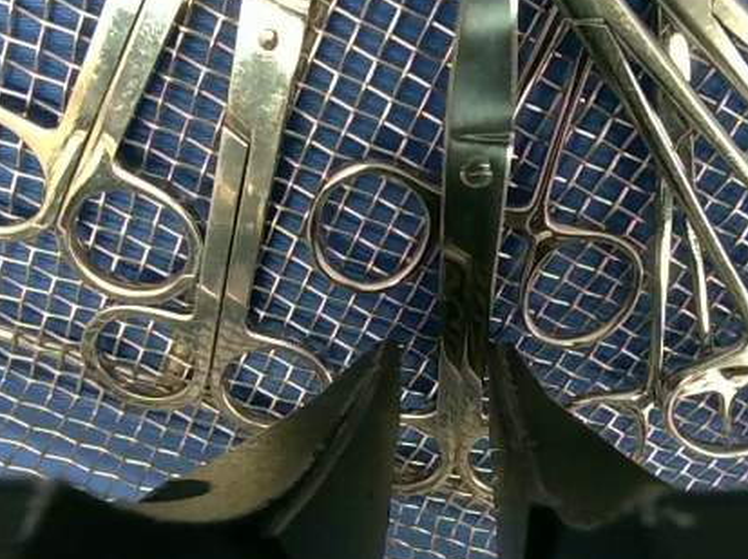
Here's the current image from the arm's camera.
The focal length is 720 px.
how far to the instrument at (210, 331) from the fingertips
0.049 meters
